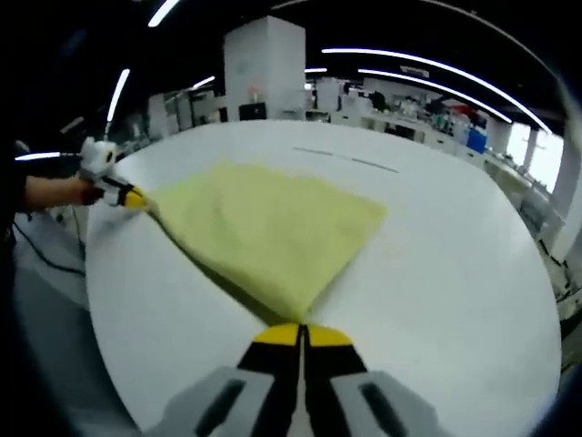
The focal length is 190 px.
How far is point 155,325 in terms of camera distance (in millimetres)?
122

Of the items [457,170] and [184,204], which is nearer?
[184,204]

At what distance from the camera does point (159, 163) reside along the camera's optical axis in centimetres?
53.9

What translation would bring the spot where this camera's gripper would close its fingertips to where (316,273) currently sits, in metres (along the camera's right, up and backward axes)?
(0.004, 0.021, -0.034)

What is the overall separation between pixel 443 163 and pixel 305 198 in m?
0.61

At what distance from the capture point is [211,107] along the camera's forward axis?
4.22 m

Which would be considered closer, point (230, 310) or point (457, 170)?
point (230, 310)

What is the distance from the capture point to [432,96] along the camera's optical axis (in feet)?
11.35

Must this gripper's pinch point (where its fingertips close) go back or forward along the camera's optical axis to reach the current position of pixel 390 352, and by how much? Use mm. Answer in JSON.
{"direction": "back", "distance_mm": 22}

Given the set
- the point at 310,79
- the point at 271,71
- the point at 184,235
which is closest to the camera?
the point at 184,235

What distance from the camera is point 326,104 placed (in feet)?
6.69

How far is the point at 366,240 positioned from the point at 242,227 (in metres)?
0.14

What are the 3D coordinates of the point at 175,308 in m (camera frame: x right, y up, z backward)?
(-0.112, -0.068, -0.137)

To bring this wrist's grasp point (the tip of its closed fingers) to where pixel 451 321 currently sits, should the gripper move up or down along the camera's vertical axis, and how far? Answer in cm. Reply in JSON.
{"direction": "down", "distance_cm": 2.0}

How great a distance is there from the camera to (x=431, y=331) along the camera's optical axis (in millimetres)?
110

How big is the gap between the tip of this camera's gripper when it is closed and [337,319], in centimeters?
2.1

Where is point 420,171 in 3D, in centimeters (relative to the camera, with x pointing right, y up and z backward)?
(31.2, 15.8, -40.1)

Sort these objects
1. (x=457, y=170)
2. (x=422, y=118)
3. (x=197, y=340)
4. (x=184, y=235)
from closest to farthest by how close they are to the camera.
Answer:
(x=197, y=340) < (x=184, y=235) < (x=457, y=170) < (x=422, y=118)

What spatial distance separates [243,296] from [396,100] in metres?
6.38

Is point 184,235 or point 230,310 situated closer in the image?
point 230,310

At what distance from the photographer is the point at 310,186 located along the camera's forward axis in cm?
29.5

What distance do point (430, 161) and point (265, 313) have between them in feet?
2.17

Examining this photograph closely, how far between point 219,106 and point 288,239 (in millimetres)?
3959

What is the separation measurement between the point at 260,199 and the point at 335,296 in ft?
0.56

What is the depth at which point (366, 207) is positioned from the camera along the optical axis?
0.26 metres

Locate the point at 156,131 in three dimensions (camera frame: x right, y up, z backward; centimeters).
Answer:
(-416.2, 298.3, -384.0)

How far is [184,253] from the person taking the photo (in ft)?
0.63
